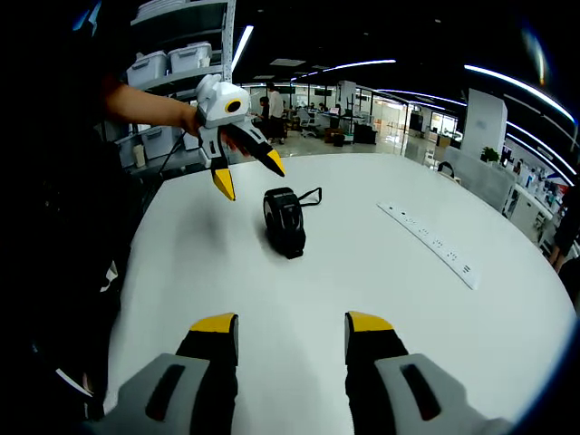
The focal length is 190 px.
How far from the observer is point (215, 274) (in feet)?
0.842

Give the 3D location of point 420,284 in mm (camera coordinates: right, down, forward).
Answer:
(191, 91, 234)

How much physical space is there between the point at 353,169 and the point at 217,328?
0.663 meters

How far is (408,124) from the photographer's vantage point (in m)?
4.882

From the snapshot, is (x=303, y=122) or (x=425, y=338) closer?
(x=425, y=338)

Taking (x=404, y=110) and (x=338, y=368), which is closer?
(x=338, y=368)

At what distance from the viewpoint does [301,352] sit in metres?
0.169

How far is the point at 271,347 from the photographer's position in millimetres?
174

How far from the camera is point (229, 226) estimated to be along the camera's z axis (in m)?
0.357

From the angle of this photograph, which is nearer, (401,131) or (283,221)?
(283,221)

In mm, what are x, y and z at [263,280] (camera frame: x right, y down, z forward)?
(-41, 77, 251)

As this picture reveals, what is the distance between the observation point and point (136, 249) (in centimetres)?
28.7

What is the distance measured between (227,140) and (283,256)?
23.0 cm

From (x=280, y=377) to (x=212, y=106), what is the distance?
0.346 metres

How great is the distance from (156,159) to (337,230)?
1.357m

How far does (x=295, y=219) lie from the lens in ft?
0.887

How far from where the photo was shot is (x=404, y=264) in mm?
270

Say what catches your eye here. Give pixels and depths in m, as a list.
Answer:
- tape measure (284, 221): 0.267 m
